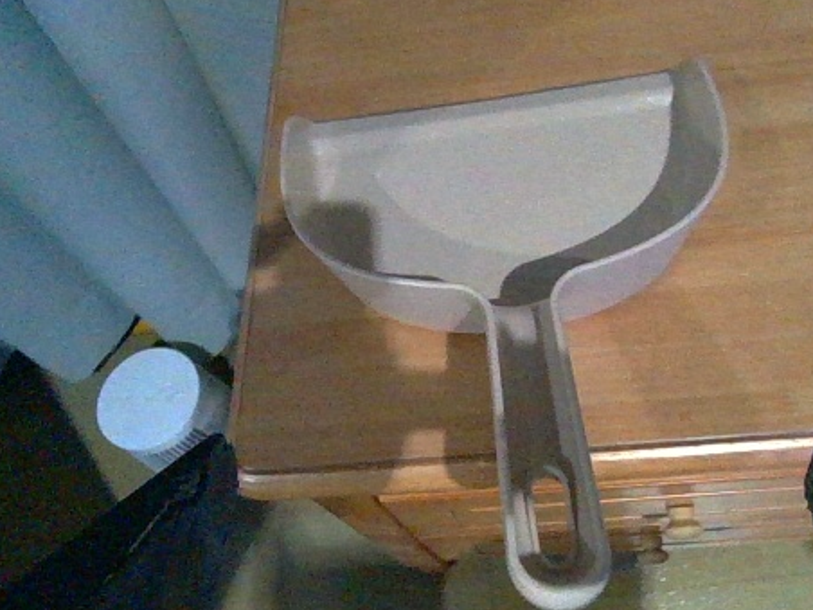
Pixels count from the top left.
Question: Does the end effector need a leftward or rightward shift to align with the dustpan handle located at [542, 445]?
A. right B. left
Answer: A

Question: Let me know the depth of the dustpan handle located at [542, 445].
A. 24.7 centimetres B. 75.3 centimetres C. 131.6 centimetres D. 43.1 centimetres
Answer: A

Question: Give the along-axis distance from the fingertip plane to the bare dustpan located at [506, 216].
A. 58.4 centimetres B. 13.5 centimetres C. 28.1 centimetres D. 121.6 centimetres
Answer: C

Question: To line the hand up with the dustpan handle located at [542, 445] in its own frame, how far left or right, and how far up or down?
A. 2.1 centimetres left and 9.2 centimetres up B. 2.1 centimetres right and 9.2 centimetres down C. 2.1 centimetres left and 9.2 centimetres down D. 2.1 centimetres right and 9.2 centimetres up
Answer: B

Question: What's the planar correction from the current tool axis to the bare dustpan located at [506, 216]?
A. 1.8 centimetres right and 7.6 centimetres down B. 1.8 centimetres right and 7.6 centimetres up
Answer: A

